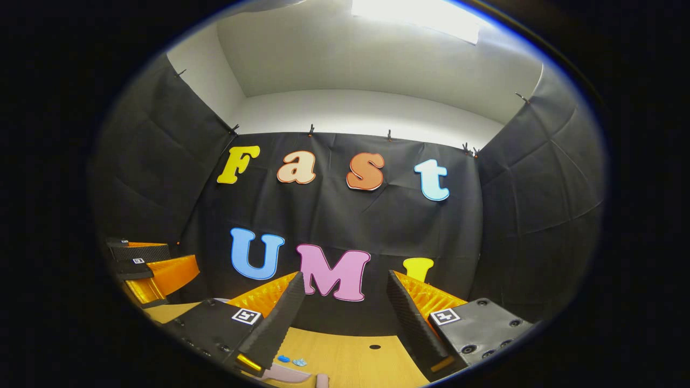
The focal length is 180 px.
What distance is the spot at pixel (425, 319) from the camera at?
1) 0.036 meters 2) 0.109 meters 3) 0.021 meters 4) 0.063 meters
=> 4)
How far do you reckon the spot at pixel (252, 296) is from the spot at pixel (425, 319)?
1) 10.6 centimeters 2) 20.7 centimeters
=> 1)
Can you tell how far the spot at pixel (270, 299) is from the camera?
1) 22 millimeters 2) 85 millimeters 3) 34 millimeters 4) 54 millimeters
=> 2)
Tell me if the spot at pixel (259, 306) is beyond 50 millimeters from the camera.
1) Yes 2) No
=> 1)
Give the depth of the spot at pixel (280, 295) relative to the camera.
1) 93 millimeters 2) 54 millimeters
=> 1)
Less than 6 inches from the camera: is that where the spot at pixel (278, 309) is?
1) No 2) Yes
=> 2)
